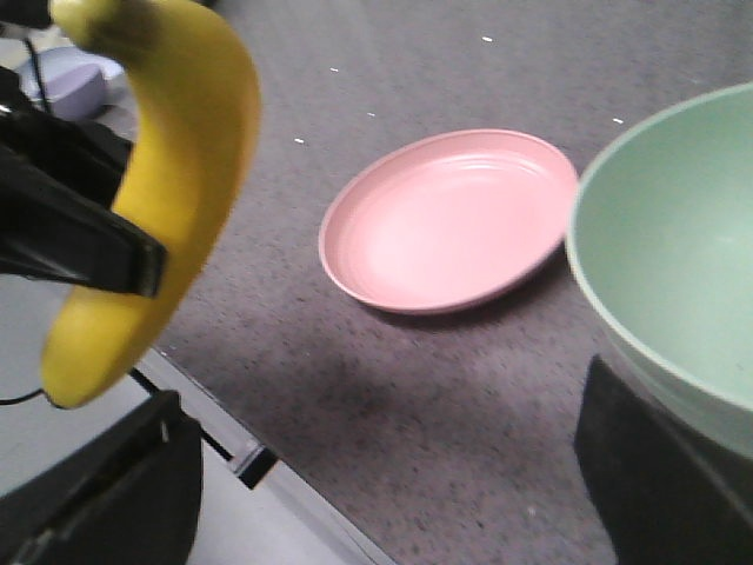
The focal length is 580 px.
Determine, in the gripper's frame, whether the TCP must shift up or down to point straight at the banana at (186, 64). In gripper coordinates, the vertical direction toward the banana at (186, 64) is up.
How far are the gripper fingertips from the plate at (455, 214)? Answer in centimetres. About 35.7 centimetres.
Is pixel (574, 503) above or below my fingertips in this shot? Pixel (574, 503) appears below the fingertips in the shot.
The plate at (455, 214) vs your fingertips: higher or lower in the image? In the image, the plate at (455, 214) appears higher than the fingertips.
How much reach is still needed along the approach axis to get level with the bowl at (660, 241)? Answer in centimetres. Looks like 20.7 centimetres.
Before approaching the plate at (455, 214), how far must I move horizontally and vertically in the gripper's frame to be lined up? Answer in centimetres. In the end effector's frame, pointing the fingers straight at the plate at (455, 214) calls for a shift of 6.0 centimetres right and 5.0 centimetres down.
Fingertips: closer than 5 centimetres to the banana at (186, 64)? Nope
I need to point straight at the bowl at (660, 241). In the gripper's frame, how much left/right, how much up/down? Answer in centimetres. The sideways and vertical offset from the gripper's axis to the bowl at (660, 241) is 15.3 centimetres right and 2.7 centimetres down.
